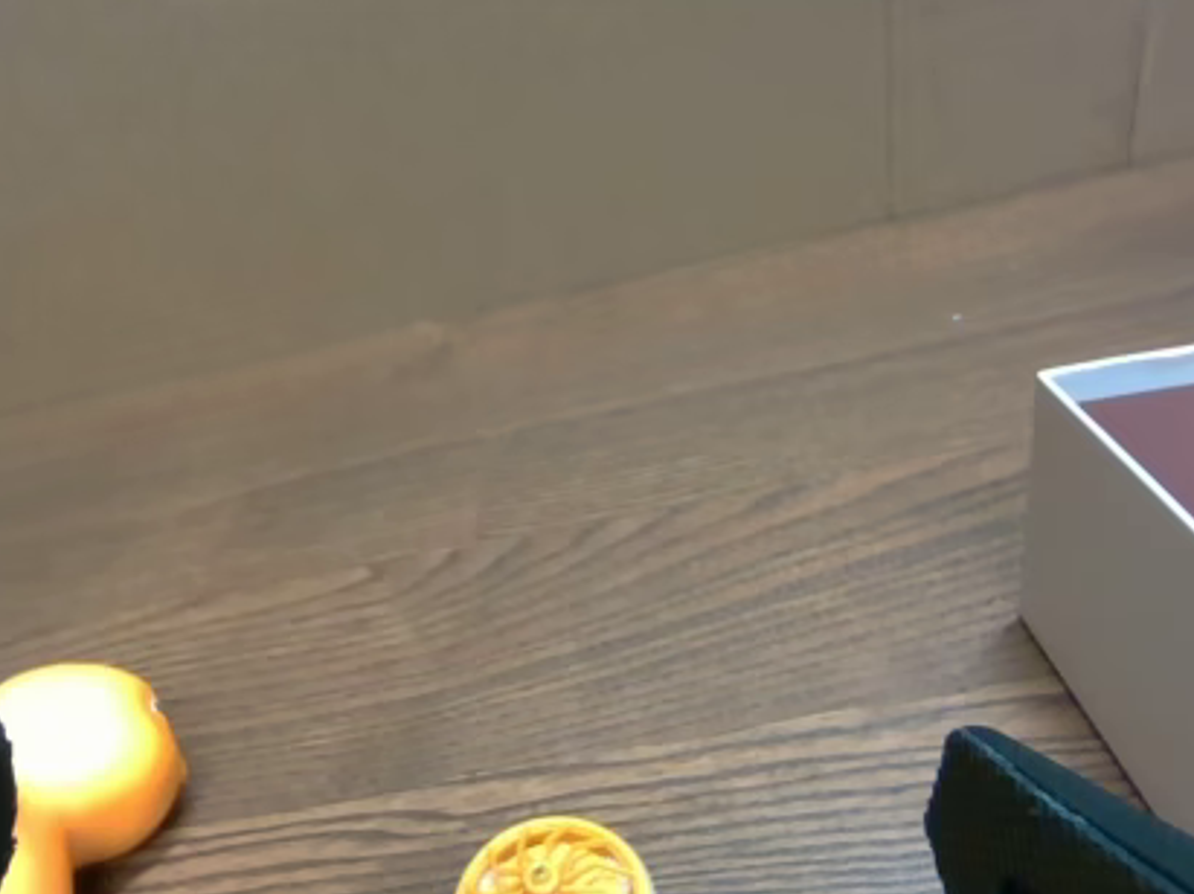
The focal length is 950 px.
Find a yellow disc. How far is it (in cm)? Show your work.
Position in the image: (556, 880)
Edges: (460, 879), (649, 879)
Span in the image = 649 - 460 = 189 px
True span ≈ 4.8 cm
Depth = focal length × true span / span in the image = 950 × 4.8 / 189 = 24.1 cm
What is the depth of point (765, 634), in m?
0.323
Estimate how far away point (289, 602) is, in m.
0.398
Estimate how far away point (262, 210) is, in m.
0.576
